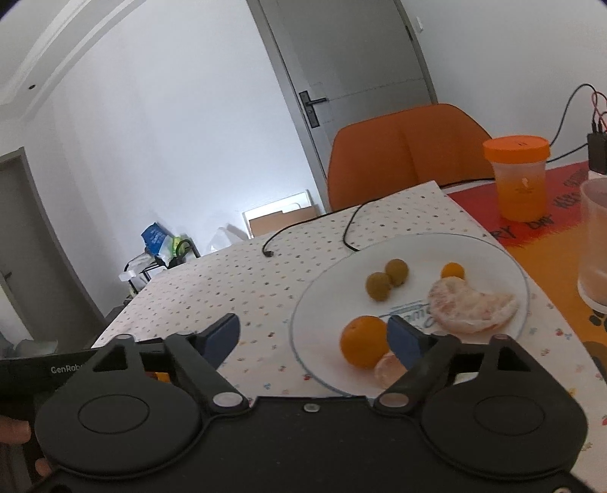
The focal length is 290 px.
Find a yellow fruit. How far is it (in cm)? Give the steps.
Pixel: (397, 269)
Opposite edges: (391, 259), (404, 282)
Size in pixels = sqrt((404 - 391)**2 + (282 - 259)**2) = 26 px
Actual size ~ 2.7 cm
Depth = focal length * actual size / size in pixels = 290 * 2.7 / 26 = 30.1 cm
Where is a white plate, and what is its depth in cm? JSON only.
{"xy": [336, 298], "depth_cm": 28.4}
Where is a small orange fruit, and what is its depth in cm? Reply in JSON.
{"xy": [363, 344], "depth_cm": 19.9}
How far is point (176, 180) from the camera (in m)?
1.79
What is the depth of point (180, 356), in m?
0.07
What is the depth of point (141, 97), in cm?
151.8
